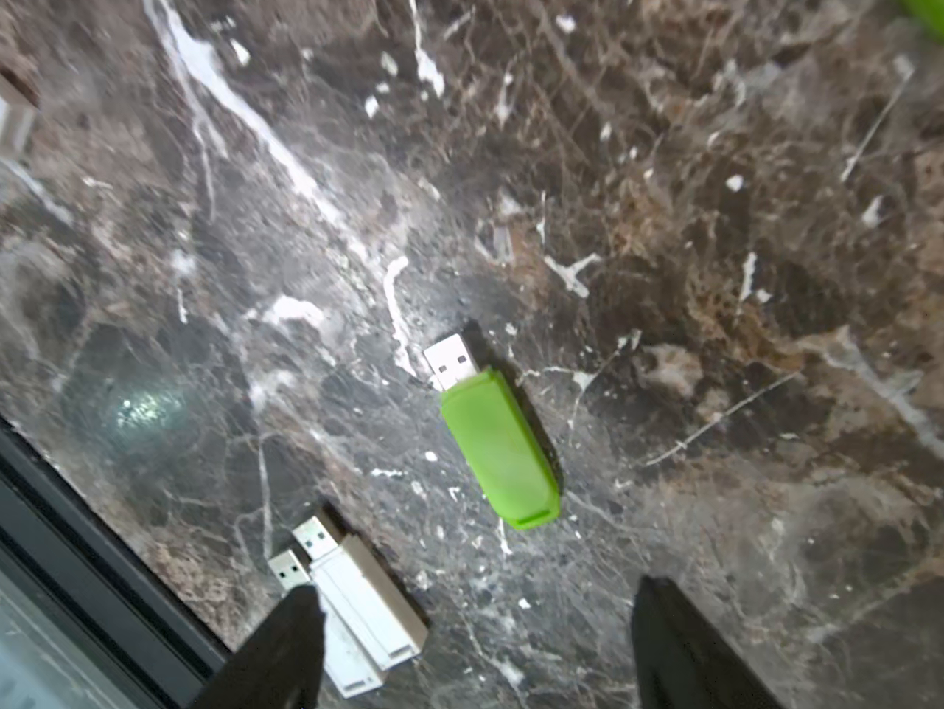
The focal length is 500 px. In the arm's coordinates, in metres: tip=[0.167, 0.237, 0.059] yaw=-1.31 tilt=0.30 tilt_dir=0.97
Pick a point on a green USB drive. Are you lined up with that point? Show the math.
Green USB drive: pixel (480, 409)
Going straight down, the gripper lands at: (516, 485)
Error right in the image ≈ -0.009 m
Error up in the image ≈ 0.020 m
Image right, in the arm's axes = (cos(yaw), sin(yaw)) = (cos(-1.31), sin(-1.31)) = (0.258, -0.966)
Image up, in the arm's axes = (-sin(yaw), cos(yaw)) = (0.966, 0.258)
Move = error right × image right + error up × image up = -0.009 × (0.258, -0.966) + 0.020 × (0.966, 0.258) = (0.017, 0.014) m
New position = tip + move = (0.167, 0.237) + (0.017, 0.014) = (0.184, 0.251) m
Length of the move = √(0.017² + 0.014²) = 0.022 m
Lined up (within 0.02 m)? 0.022 ≥ 0.02, so no
